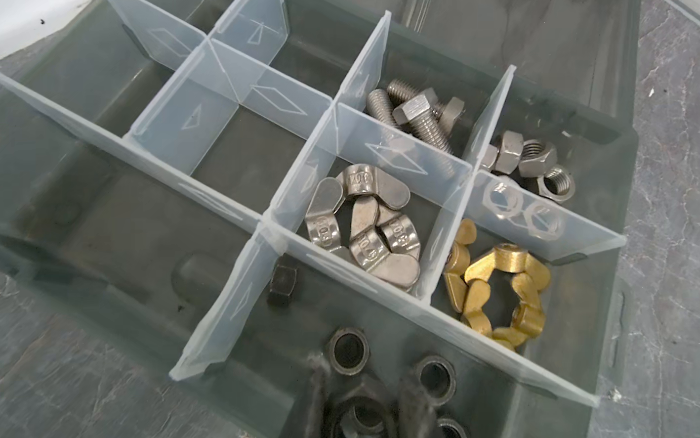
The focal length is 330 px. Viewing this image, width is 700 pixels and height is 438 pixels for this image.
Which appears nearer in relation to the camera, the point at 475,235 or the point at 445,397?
the point at 445,397

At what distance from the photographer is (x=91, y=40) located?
184 mm

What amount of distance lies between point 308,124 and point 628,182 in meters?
0.168

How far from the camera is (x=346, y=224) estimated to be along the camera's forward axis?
0.193 m

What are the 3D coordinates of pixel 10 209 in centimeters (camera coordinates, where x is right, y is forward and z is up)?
(-18.3, 18.7, 0.6)

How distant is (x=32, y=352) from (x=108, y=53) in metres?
0.156

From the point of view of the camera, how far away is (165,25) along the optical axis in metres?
0.176

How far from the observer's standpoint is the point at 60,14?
260 mm

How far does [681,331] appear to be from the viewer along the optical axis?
188 mm

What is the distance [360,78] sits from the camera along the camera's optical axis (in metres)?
0.177

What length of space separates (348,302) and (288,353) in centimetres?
3.9

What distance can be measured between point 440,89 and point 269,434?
0.617 ft

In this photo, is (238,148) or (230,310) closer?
(230,310)

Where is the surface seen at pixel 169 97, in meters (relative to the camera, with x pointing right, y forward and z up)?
(-0.086, 0.157, 0.055)

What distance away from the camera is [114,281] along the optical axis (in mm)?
184

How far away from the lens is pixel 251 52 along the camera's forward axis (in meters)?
0.199

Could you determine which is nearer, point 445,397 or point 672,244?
point 445,397

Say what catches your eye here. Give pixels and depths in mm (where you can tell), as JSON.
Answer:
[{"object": "grey box", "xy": [31, 189], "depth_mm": 191}, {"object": "big black nut", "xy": [360, 431]}]
